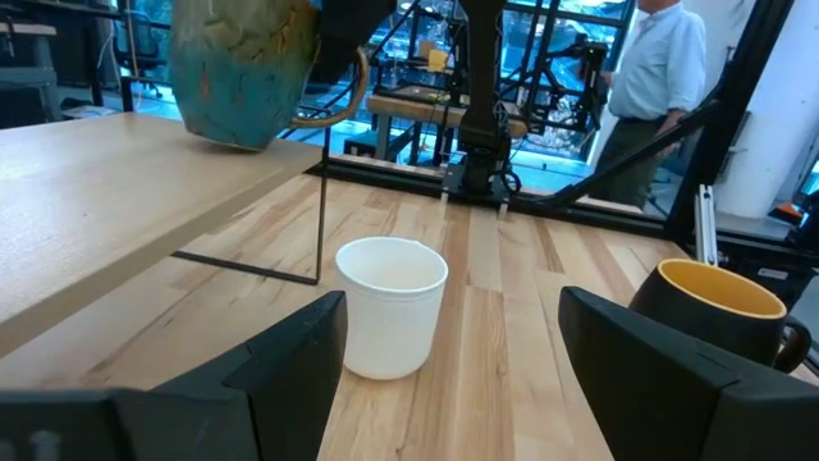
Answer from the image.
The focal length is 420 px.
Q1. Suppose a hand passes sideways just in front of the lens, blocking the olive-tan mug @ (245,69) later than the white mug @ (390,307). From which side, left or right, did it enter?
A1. right

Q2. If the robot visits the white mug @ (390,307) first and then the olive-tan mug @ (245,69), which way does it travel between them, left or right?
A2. left

